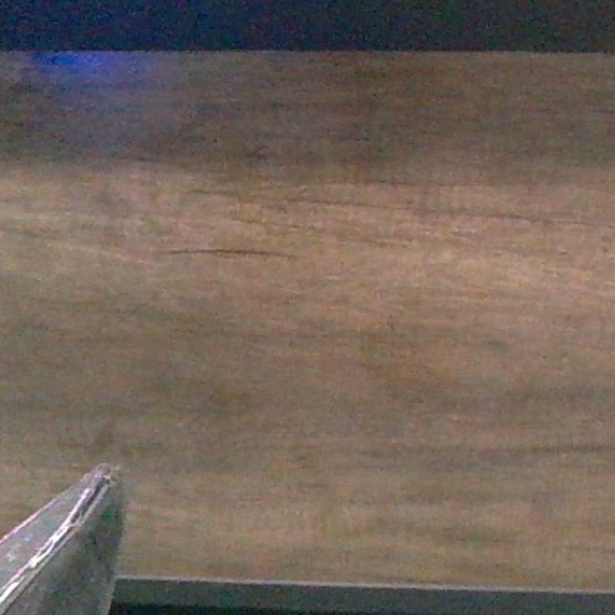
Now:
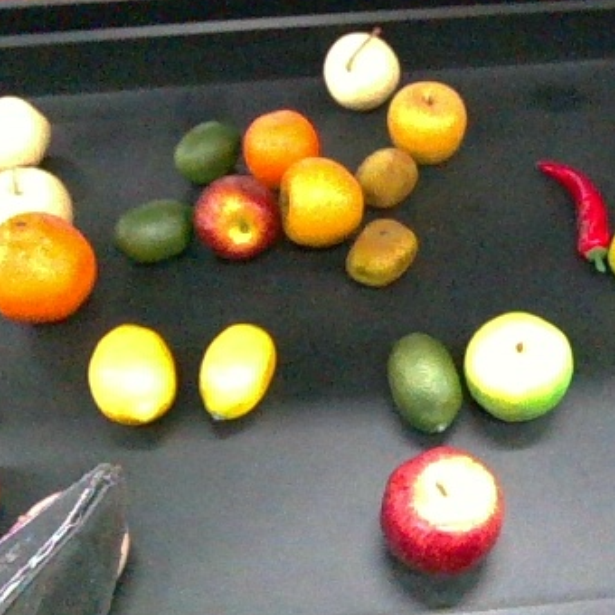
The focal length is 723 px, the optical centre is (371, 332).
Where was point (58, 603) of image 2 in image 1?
on the gripper
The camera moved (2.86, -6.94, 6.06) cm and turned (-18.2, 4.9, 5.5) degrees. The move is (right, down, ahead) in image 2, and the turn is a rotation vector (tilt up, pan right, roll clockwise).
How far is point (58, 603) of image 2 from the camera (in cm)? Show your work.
Match in image 1: it moves with the camera, so can't triangulate
Estimated depth ≈ 8.2 cm
